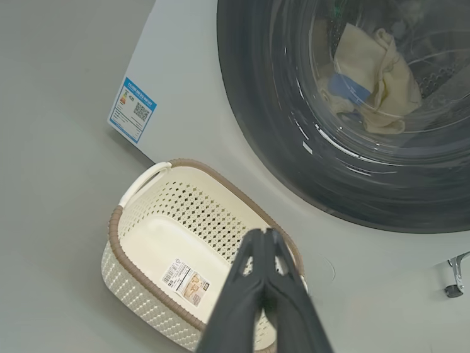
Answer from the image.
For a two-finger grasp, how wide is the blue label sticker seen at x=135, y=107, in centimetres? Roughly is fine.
about 7 centimetres
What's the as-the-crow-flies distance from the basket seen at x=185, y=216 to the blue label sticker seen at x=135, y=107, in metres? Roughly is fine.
about 0.21 metres
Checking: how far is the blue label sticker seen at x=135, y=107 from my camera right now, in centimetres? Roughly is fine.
about 54 centimetres
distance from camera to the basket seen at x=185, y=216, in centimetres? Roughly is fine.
about 58 centimetres
